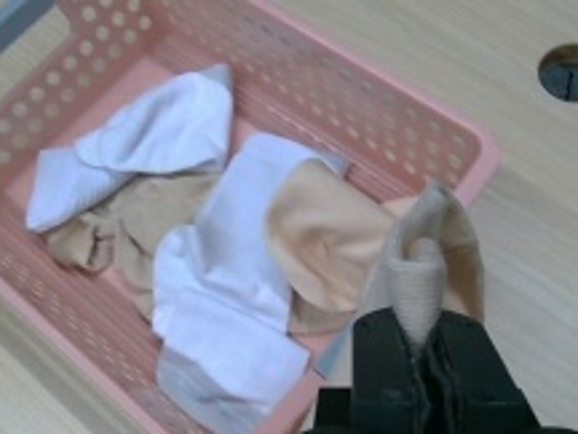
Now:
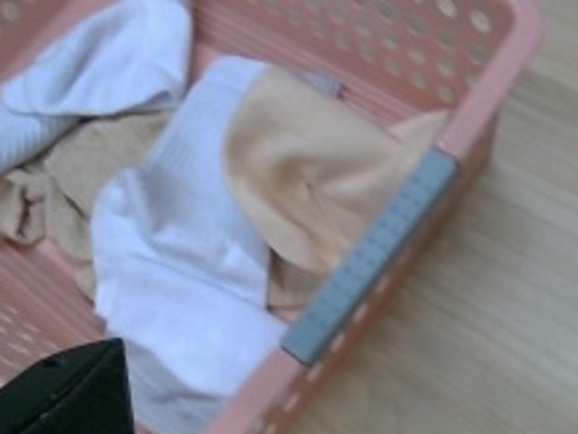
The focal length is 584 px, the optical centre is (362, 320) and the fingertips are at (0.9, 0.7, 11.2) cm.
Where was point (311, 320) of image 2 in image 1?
[334, 351]
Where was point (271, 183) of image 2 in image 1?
[299, 243]
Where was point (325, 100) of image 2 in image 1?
[343, 188]
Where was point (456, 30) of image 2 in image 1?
[440, 141]
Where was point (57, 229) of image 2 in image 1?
[123, 262]
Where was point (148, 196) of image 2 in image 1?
[203, 246]
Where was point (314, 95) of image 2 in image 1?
[336, 184]
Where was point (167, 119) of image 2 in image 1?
[212, 181]
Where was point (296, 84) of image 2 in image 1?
[323, 175]
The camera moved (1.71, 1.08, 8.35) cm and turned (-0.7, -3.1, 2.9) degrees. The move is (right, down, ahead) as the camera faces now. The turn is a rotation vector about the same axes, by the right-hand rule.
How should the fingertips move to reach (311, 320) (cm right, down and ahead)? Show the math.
Match in image 1: (334, 351)
Lens distortion: small
With the camera's turn undone = (334, 351) rotated by (0.7, 3.1, -2.9) degrees = (367, 344)
Shift in x = 367 - 311 = 56 px
Pixels from centre = 367 - 362 = 5 px
Depth = (focal length * move right - pixels from centre * move ahead) / shift = (584 * 1.71 - 5 * 8.35) / 56 = (998.64 - 41.75) / 56 = 956.89 / 56 = 17.1 cm
Right of the camera = (x - centre x) * depth / focal length = (311 - 362) * 17.1 / 584 = -1.5 cm
Down from the camera = (y - centre y) * depth / focal length = (320 - 320) * 17.1 / 584 = 0.0 cm
Offset = (right, down, depth) - fingertips = (-1.5, 0.0, 17.1) - (0.9, 0.7, 11.2) = (-2.4, -0.7, 5.9) cm
Would the fingertips close on that exact spot? no
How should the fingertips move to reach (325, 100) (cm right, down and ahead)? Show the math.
Match in image 1: (343, 188)
Lens distortion: small
With the camera's turn undone = (343, 188) rotated by (0.7, 3.1, -2.9) degrees = (368, 181)
Shift in y = 181 - 100 = 81 px
Pixels from centre = 181 - 320 = -139 px
Depth = (focal length * move down - pixels from centre * move ahead) / shift = (584 * 1.08 - (-139) * 8.35) / 81 = (630.72 - (-1160.65)) / 81 = 1791.37 / 81 = 22.1 cm
Right of the camera = (x - centre x) * depth / focal length = (325 - 362) * 22.1 / 584 = -1.4 cm
Down from the camera = (y - centre y) * depth / focal length = (100 - 320) * 22.1 / 584 = -8.3 cm
Offset = (right, down, depth) - fingertips = (-1.4, -8.3, 22.1) - (0.9, 0.7, 11.2) = (-2.3, -9.0, 10.9) cm
Would the fingertips close on that exact spot? no
